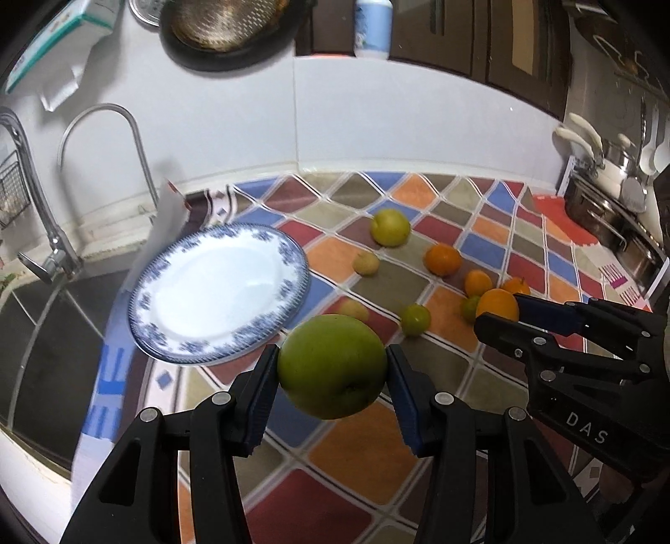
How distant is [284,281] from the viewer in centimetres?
26.7

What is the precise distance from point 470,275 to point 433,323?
7.2 centimetres

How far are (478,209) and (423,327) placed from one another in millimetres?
345

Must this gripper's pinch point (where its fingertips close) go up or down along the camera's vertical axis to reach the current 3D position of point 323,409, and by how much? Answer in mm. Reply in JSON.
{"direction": "down", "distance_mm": 17}

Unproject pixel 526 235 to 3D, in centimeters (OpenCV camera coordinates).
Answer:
(36.0, -9.1, 37.1)

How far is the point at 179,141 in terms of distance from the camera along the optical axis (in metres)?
0.326

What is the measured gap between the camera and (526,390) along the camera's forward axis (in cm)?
17.6

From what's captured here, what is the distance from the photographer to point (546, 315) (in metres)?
0.124

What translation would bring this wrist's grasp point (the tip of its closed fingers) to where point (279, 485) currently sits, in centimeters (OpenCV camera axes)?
(-3.6, 10.4, 0.5)

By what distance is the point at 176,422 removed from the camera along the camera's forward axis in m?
0.065

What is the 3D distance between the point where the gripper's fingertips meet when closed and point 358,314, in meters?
0.096

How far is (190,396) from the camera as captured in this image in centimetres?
18.0

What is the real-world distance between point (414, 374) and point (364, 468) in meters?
0.107

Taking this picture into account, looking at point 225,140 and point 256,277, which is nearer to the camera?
point 256,277

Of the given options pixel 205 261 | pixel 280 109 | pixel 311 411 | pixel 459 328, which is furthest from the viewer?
pixel 280 109

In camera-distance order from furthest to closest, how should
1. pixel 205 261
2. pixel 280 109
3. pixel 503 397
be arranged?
pixel 280 109
pixel 205 261
pixel 503 397

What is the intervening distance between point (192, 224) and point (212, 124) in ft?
0.552

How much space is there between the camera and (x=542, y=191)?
49.5 cm

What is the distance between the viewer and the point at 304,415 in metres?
0.176

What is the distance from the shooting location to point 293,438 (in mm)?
163

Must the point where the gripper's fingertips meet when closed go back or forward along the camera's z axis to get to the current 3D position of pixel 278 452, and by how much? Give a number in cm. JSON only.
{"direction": "forward", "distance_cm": 2.4}

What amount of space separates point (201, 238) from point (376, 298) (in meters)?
0.251

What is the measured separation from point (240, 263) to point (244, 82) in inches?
11.18

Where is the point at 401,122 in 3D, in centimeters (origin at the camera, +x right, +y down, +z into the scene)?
(12.1, -28.3, 37.5)

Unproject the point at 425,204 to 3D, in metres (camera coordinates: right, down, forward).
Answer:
(0.166, -0.142, 0.422)

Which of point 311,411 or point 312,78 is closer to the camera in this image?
point 311,411

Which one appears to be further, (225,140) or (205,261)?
(225,140)
